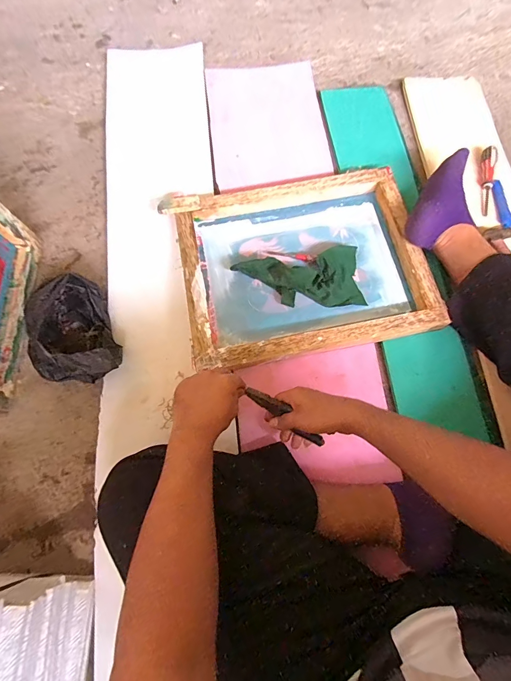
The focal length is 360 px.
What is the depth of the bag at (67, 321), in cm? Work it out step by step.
Edges: (71, 272), (71, 380)
Actual span ≈ 19.7 cm
Span in the image = 380 − 272 = 108 px
Distance = focal length × actual span / span in the image = 360 × 19.7 / 108 = 65.7 cm
